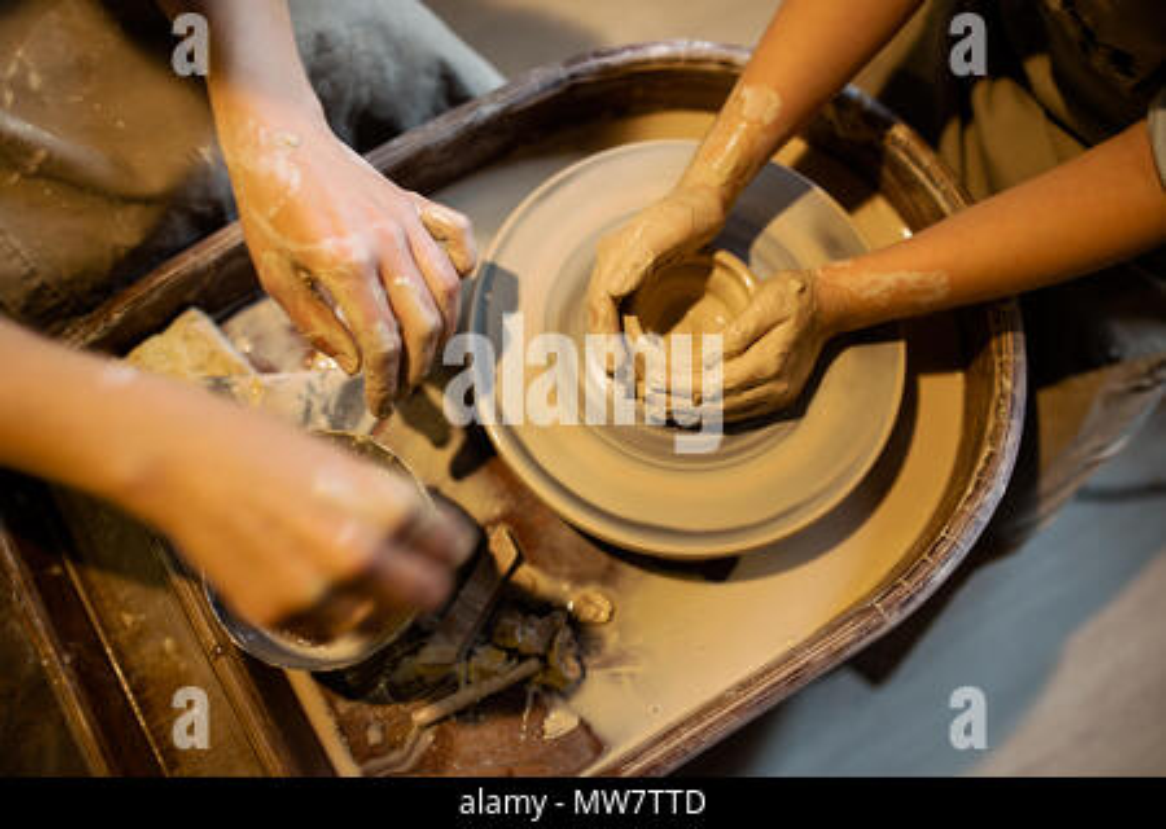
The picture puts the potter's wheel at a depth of 60 centimetres.
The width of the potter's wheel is 29 centimetres.
